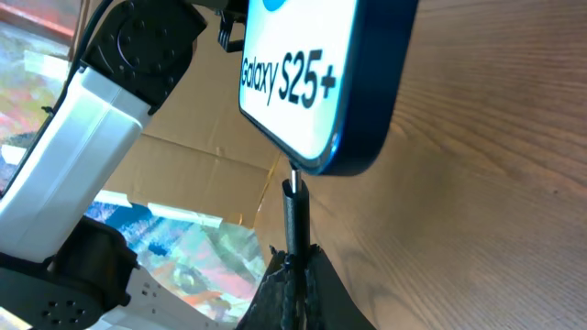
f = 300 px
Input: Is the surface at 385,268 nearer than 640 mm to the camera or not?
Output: Yes.
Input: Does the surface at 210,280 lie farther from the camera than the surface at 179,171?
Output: Yes.
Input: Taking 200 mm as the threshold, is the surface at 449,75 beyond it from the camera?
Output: Yes.
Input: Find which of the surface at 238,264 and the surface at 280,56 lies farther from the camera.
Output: surface at 238,264
